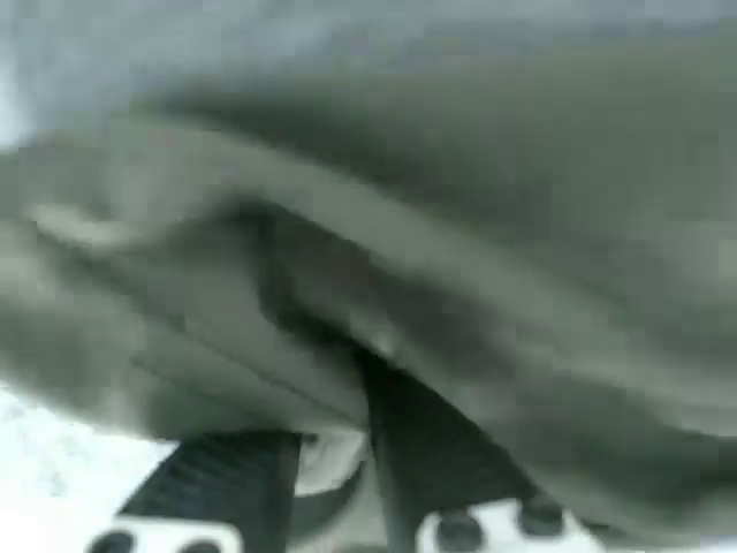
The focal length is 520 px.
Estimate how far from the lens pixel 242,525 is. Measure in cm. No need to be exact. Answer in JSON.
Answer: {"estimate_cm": 8}
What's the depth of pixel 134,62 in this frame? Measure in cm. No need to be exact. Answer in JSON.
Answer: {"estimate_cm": 8}
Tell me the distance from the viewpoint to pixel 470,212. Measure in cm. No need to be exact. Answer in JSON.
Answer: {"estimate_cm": 10}
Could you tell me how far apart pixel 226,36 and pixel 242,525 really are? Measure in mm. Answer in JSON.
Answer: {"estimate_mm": 74}
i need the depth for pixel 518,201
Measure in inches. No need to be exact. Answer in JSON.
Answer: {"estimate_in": 4}
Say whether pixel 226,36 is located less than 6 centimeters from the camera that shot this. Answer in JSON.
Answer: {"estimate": false}
